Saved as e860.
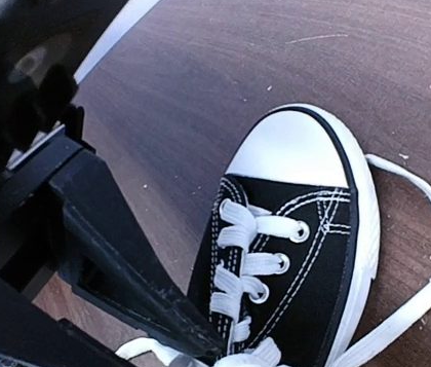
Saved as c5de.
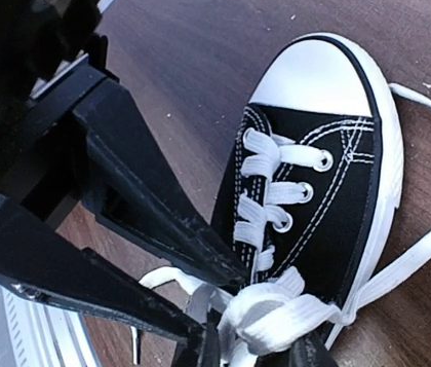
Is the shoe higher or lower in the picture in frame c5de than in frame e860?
higher
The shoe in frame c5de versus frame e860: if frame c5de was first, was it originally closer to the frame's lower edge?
no
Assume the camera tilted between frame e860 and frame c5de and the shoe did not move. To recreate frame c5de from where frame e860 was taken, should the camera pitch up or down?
down
